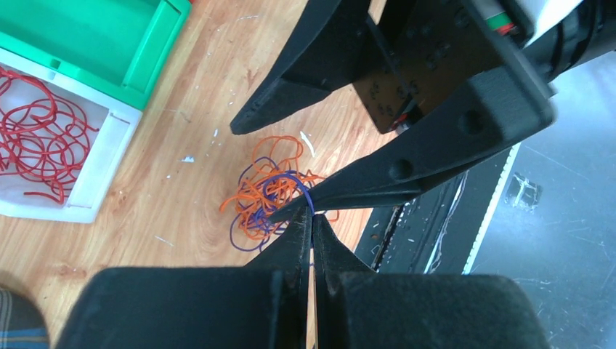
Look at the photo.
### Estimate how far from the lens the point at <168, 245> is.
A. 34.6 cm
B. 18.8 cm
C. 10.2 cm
A

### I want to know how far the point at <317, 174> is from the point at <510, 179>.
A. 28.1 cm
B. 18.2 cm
A

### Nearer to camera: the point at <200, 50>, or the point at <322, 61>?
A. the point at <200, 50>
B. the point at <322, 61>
B

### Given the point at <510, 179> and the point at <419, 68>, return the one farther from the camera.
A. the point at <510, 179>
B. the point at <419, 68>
A

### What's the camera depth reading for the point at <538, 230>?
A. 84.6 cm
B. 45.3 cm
B

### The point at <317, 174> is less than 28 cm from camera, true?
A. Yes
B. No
B

